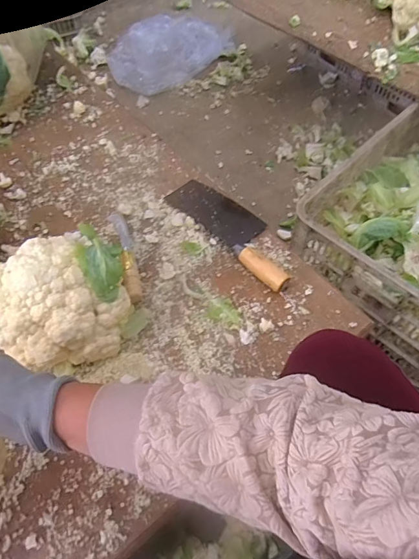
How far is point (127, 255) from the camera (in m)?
0.596
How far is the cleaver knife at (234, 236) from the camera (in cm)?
63.4
